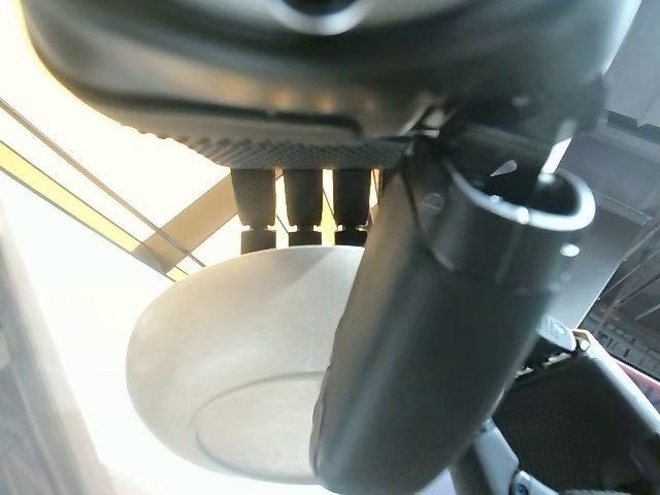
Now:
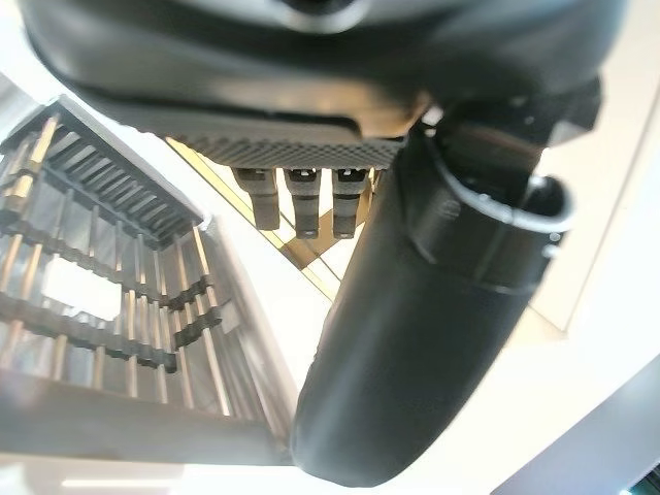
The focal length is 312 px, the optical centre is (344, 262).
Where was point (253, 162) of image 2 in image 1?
on the gripper
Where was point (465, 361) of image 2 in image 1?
on the gripper
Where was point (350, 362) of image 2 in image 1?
moved
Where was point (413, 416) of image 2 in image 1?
on the gripper
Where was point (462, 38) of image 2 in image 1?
on the gripper
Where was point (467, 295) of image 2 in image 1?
on the gripper
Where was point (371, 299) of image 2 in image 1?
on the gripper
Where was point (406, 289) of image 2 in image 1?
on the gripper
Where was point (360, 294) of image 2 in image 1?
on the gripper
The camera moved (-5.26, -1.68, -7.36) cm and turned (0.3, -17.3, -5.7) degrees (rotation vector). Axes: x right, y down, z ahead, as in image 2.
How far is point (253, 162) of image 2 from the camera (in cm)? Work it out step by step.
In image 1: it moves with the camera, so can't triangulate
Depth by eye ≈ 8.4 cm
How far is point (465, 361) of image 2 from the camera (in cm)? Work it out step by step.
In image 1: it moves with the camera, so can't triangulate
Depth by eye ≈ 6.2 cm
